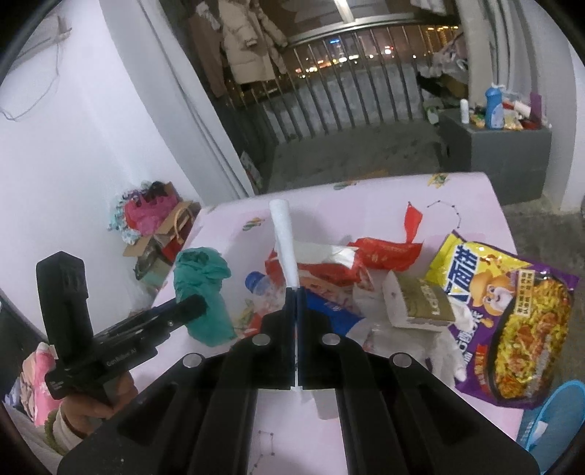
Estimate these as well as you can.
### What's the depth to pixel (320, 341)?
7.9 cm.

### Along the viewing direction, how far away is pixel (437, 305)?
17.1 cm.

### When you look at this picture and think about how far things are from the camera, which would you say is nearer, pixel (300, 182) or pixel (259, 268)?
Pixel (259, 268).

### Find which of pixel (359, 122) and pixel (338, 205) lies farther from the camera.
Pixel (359, 122).

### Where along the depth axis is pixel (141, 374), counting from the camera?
27.9 cm.

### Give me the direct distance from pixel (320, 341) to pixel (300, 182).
159.2 cm.

